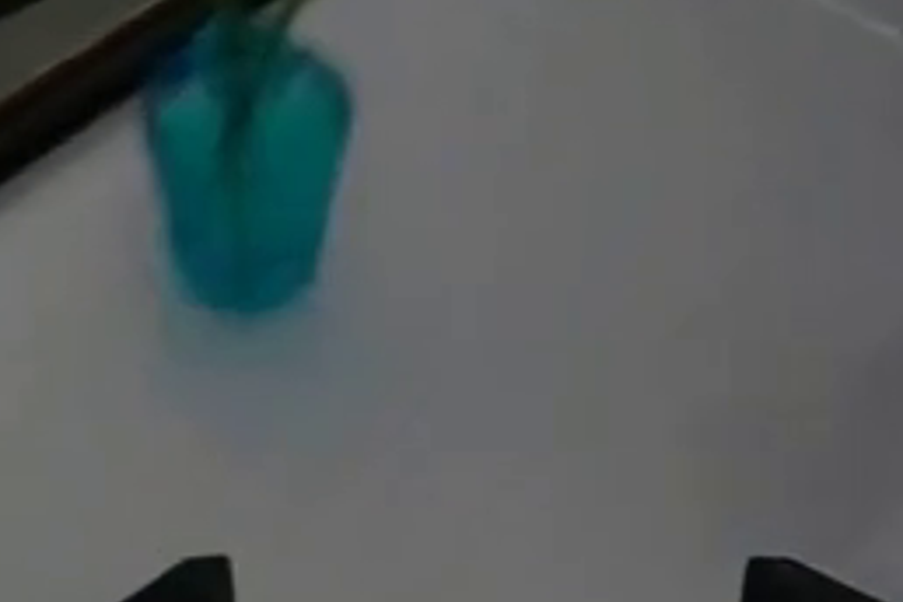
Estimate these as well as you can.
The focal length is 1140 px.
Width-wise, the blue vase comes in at 0.06 m.
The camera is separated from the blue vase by 0.36 m.
